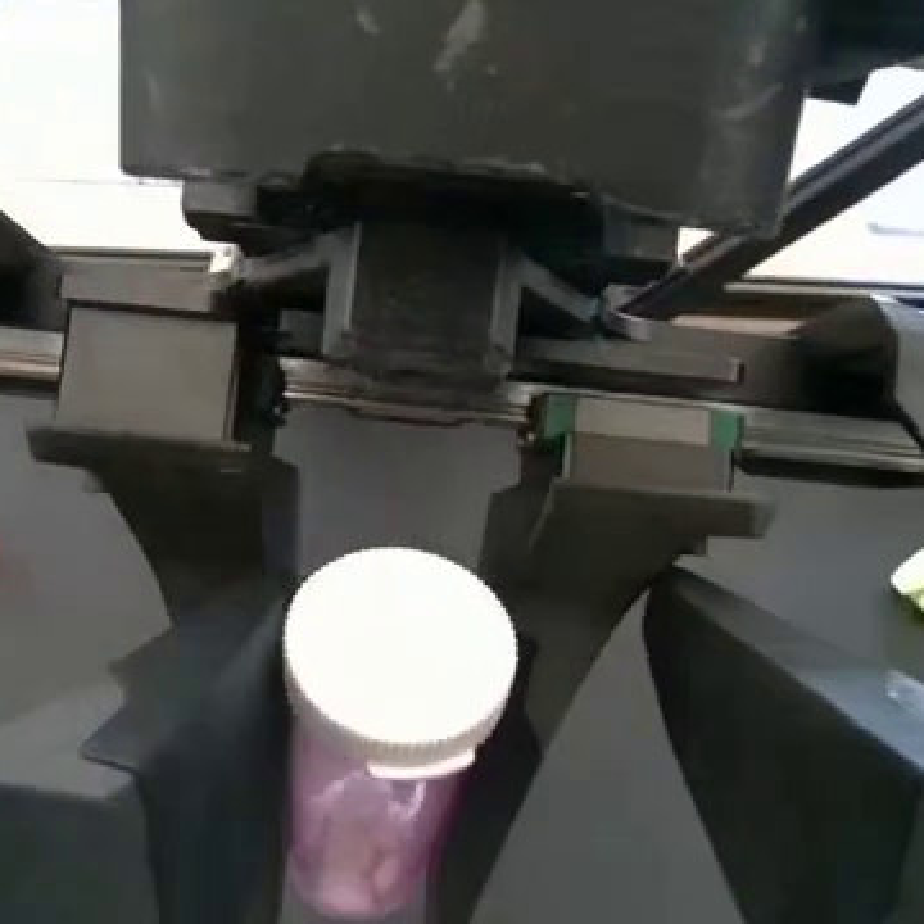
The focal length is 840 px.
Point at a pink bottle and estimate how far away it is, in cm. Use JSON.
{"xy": [399, 637], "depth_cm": 9.0}
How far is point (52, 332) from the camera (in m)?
0.112
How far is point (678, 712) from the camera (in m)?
0.095
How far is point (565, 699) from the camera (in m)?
0.118
